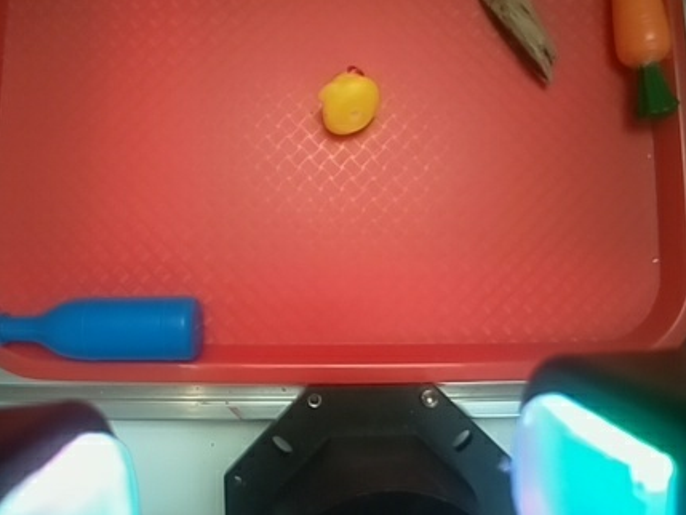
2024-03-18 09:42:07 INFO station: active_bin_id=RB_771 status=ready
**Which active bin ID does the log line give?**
The active bin ID is RB_771.

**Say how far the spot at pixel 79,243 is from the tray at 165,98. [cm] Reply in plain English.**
Measured in 3D, the distance from the spot at pixel 79,243 to the tray at 165,98 is 9.3 centimeters.

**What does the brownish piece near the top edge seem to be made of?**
Wood, by the look of it

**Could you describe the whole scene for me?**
A red tray with a textured surface holds a few scattered items: a blue bottle-shaped object, a small yellow toy, a toy carrot and a piece of what looks like wood. Along the bottom edge are a black mount with screws and two blurry, dark gripper fingers with glowing pale and teal areas.

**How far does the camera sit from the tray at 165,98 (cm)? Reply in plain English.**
Along the camera's viewing axis, the tray at 165,98 is 28.8 centimeters out.

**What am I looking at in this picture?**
It's a view from above, past a gripper's fingers, of a red tray with a handful of small, colourful objects spread out on it.

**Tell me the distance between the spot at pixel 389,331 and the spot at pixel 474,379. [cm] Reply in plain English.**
The direct distance between the spot at pixel 389,331 and the spot at pixel 474,379 works out to 5.1 centimeters.

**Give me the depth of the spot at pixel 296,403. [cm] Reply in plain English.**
The distance from the camera to the spot at pixel 296,403 is 26.8 centimeters.

